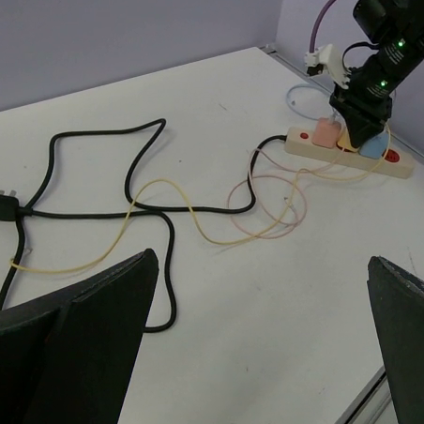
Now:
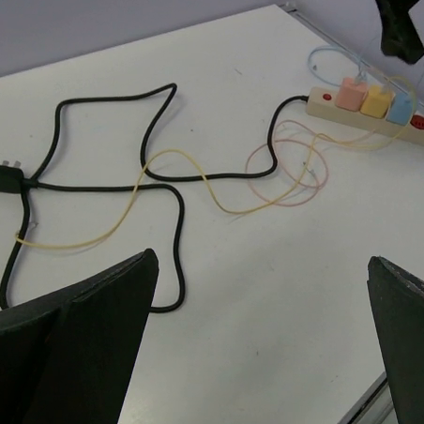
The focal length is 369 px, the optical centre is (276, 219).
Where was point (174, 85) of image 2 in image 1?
[162, 120]
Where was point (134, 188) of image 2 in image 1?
[126, 215]
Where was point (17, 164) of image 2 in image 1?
[12, 193]
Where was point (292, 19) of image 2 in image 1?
[271, 59]
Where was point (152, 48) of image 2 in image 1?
[141, 85]
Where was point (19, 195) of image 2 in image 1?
[14, 223]
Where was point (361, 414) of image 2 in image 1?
out of view
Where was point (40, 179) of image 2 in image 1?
[35, 207]
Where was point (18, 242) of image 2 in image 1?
[13, 267]
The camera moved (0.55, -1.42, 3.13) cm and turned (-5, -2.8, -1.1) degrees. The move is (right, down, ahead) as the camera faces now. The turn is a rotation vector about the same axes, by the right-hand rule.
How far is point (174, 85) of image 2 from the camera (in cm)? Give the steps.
Match in image 1: (162, 120)
Lens distortion: small
With the camera's turn undone = (162, 120) rotated by (5, 2.8, 1.1) degrees = (181, 84)
Disparity in x = 181 - 174 = 7 px, too small to triangulate
Depth ≈ 61.1 cm
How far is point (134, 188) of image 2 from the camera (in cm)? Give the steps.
Match in image 1: (126, 215)
Lens distortion: small
With the camera's turn undone = (126, 215) rotated by (5, 2.8, 1.1) degrees = (146, 180)
Disparity in x = 146 - 134 = 12 px
Pixels from centre = 146 - 276 = -130 px
Depth = (focal length · move right - pixels from centre · move ahead) / disparity = (369 · 0.55 - (-130) · 3.13) / 12 = (202.95 - (-406.9)) / 12 = 609.85 / 12 = 50.8 cm
